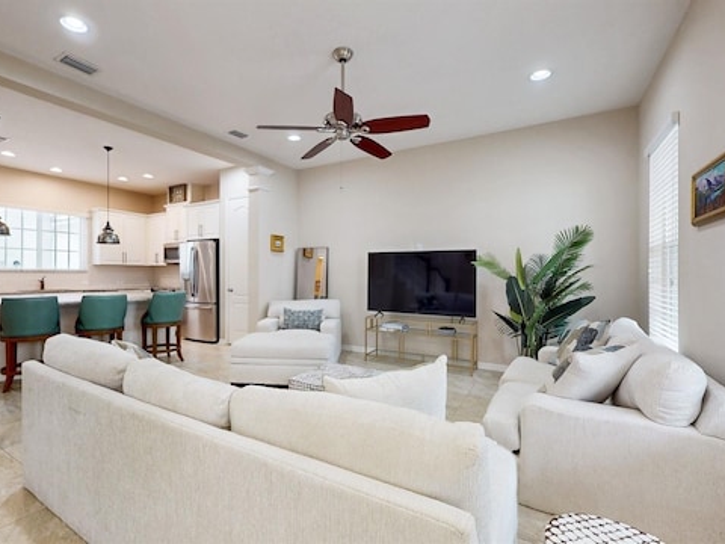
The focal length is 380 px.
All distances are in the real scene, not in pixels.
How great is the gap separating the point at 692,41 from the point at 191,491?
12.1 feet

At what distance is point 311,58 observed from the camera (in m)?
3.04

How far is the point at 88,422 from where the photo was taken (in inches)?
61.4

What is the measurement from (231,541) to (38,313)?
378cm

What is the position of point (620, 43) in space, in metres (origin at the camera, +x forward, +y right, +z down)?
(3.05, 1.90, -1.71)

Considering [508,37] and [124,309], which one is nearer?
[508,37]

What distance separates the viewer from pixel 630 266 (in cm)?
429

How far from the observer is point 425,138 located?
16.4ft

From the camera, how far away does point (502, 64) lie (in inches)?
128

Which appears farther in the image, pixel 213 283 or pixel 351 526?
pixel 213 283

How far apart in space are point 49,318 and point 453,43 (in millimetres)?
4542

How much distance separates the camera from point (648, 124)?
148 inches

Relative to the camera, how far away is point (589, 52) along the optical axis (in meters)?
3.16

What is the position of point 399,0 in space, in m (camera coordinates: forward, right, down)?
(2.45, 0.22, -1.71)

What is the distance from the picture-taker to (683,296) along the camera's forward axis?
2708 millimetres

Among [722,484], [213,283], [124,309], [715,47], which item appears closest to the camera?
[722,484]

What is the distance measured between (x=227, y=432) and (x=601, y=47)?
3.69 meters

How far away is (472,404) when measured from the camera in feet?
11.9

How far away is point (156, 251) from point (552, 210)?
6.90 metres

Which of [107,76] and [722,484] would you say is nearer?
[722,484]

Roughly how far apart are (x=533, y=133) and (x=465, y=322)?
2.40 meters

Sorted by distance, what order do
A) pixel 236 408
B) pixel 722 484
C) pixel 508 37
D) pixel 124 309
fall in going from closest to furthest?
pixel 236 408
pixel 722 484
pixel 508 37
pixel 124 309

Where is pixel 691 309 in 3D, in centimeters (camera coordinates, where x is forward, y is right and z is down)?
(258, 202, 23)
